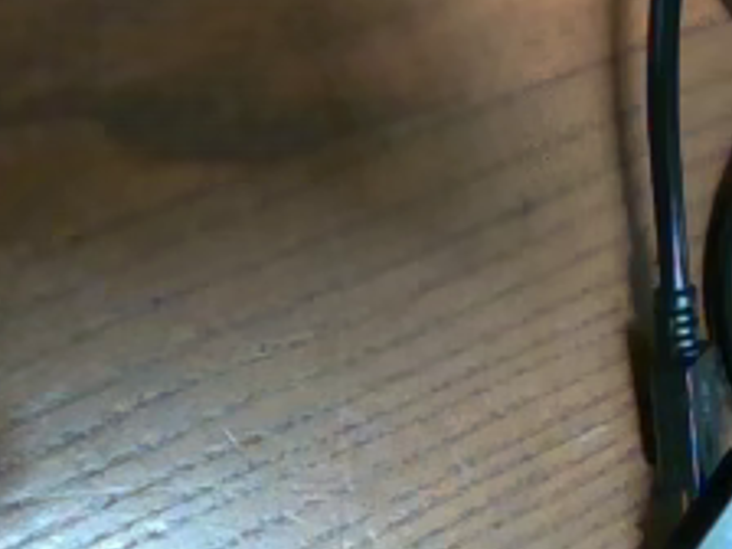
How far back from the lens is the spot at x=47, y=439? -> around 127 millimetres
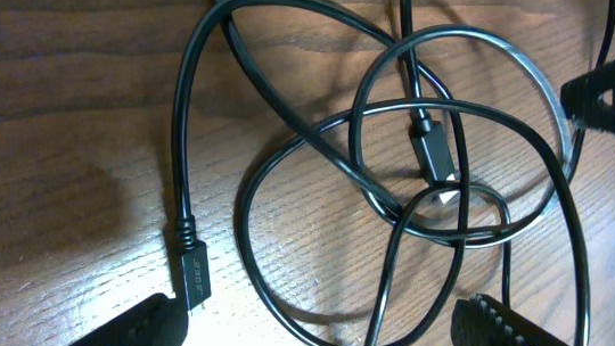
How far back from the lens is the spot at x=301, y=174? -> around 145 millimetres
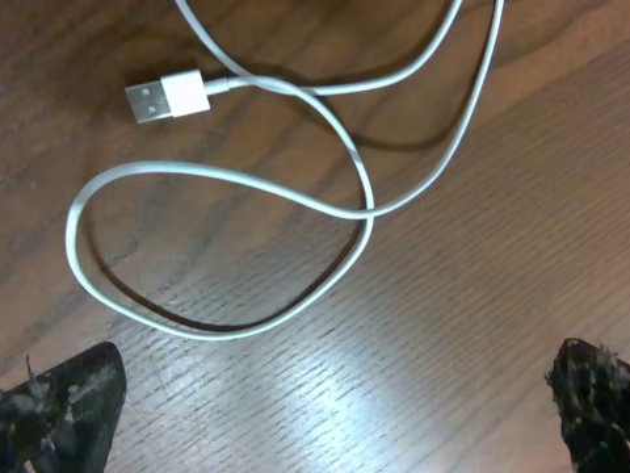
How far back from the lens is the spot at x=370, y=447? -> around 219 millimetres
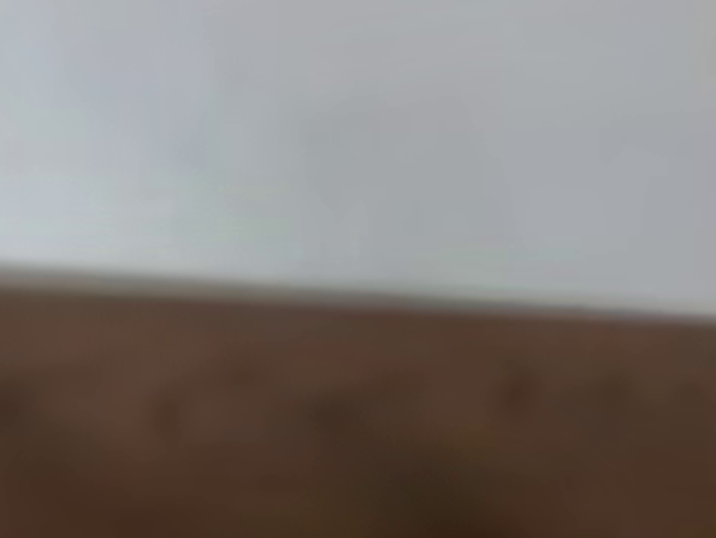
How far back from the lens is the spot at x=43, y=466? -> around 526 millimetres
